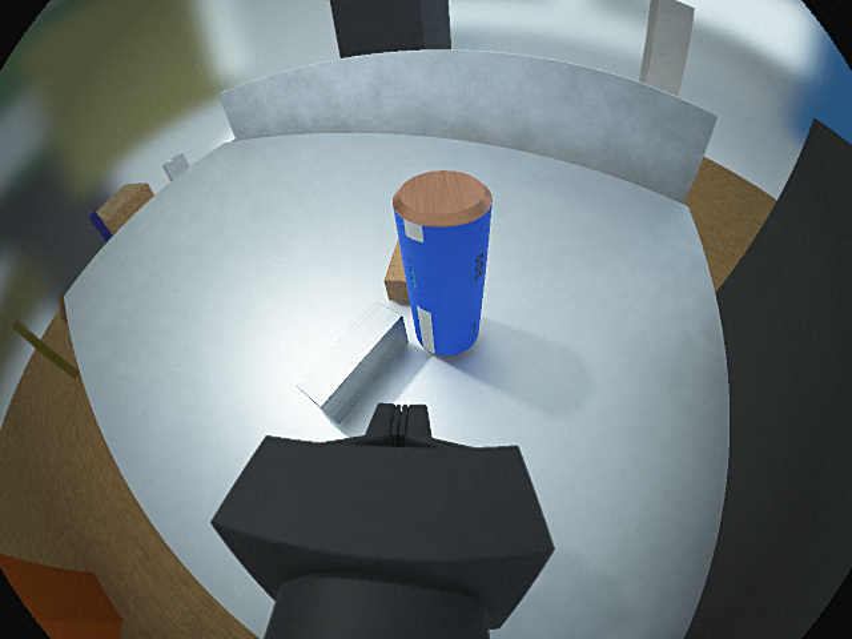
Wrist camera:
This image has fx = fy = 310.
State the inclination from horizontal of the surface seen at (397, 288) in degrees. 89°.
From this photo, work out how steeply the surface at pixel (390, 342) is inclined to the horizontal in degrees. 90°.
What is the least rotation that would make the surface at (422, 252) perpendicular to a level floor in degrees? 0°.
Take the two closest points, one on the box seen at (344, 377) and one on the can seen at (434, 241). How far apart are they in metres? 0.007 m.
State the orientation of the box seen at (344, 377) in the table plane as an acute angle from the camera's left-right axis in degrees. 54°.
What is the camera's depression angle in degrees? 54°.
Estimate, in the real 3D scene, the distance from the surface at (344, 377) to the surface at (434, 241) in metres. 0.109 m.
